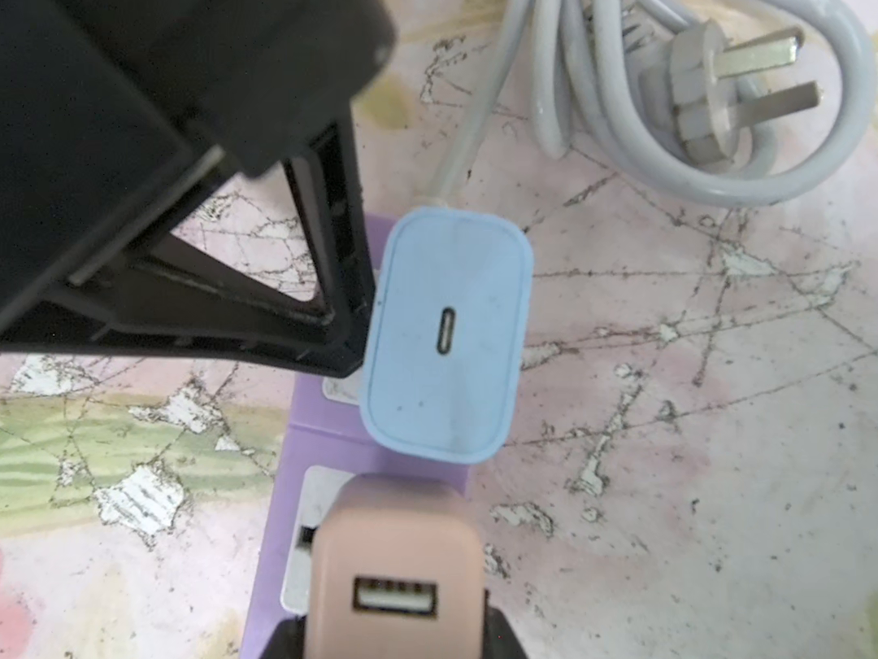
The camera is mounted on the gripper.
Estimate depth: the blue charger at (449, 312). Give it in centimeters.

About 10 cm.

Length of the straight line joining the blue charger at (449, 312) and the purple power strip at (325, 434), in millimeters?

I'd say 59 mm.

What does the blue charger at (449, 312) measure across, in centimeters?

It measures about 3 cm.

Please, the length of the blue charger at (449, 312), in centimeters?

Roughly 4 cm.

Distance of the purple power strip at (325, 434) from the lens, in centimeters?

14 cm from the camera.

